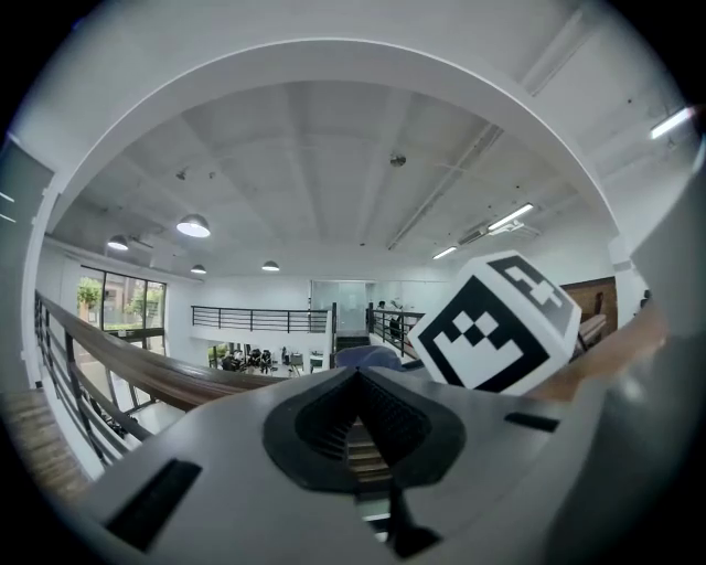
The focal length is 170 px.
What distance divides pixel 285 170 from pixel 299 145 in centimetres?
73.4

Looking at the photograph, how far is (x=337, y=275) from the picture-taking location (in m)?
6.805

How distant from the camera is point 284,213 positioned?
14.618 feet

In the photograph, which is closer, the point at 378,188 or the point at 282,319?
the point at 378,188

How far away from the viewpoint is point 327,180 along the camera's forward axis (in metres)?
3.320

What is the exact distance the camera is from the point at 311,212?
4.543 meters

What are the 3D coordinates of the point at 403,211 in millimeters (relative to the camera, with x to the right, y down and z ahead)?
(1320, -2128, 4447)

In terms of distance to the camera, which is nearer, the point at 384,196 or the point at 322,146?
the point at 322,146

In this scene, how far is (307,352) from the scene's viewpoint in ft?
20.225

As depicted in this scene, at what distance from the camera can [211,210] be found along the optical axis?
3482 mm

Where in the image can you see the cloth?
(368, 356)

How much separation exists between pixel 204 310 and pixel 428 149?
9.563 m

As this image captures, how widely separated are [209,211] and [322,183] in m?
3.308

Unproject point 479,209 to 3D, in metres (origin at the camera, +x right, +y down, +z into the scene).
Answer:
(3.273, -2.057, 3.658)

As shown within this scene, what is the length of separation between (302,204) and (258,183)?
1.286 meters

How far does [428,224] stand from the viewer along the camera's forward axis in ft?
15.850

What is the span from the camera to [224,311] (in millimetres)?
6120
